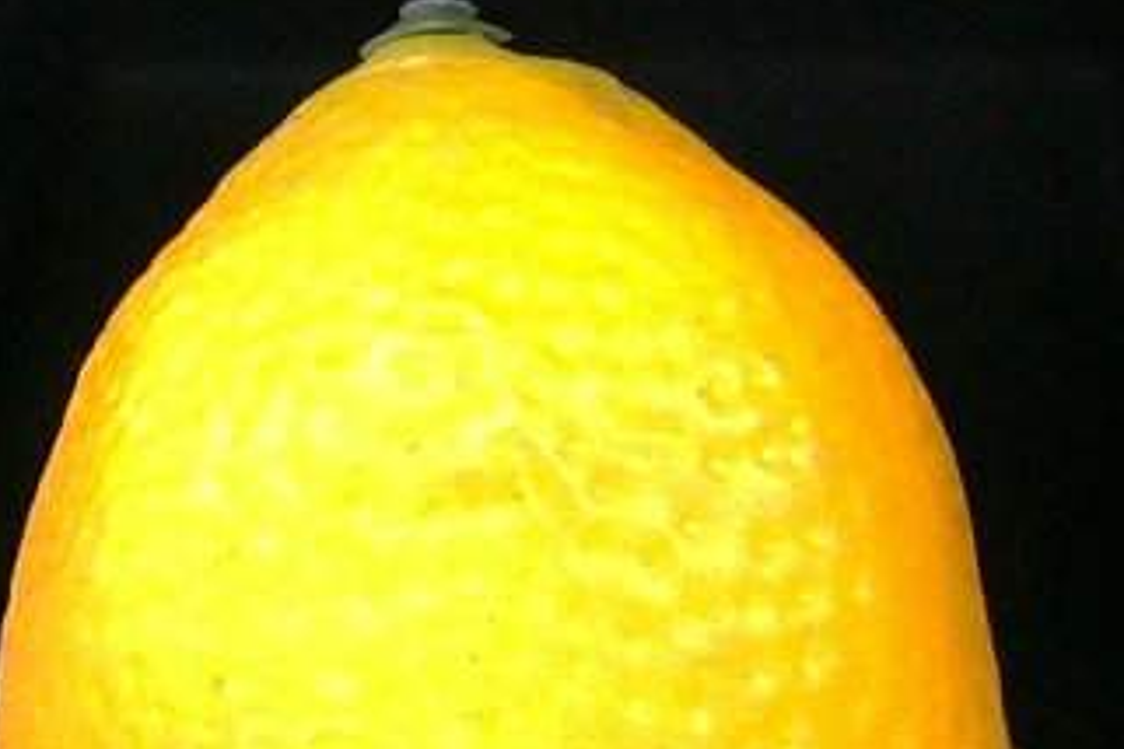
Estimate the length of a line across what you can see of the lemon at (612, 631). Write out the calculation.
True span ≈ 5.2 cm
Endpoints: (1, 631), (989, 631)
Span in the image = 989 − 1 = 988 px
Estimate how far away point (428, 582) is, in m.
0.063
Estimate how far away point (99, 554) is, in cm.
7.0
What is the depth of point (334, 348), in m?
0.068
